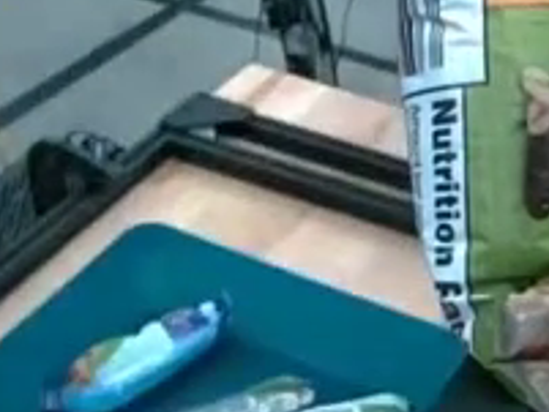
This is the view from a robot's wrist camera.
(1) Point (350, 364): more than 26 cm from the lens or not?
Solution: Yes
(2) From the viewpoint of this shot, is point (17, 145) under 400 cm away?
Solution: Yes
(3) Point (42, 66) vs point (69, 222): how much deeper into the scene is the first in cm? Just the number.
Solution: 191.2
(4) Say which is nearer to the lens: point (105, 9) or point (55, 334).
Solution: point (55, 334)
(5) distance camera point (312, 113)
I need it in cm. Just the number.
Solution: 84.0
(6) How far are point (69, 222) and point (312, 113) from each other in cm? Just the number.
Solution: 25.8
